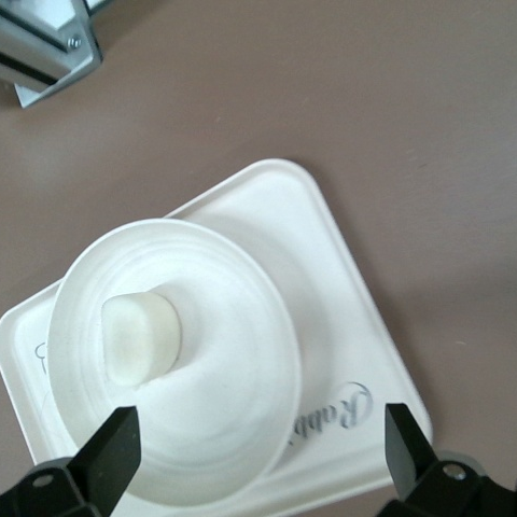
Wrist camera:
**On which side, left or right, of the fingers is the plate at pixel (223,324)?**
left

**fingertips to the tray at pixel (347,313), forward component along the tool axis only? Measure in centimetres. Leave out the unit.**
10.3

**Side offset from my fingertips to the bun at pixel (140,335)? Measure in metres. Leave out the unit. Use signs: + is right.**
-0.082

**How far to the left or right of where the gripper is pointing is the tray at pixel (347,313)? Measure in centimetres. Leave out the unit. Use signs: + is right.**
+4.8

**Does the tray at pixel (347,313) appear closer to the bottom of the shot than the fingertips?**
no

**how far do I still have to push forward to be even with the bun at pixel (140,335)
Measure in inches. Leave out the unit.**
3.9

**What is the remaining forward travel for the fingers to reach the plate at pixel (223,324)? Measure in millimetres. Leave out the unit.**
128

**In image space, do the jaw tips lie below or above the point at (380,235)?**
below

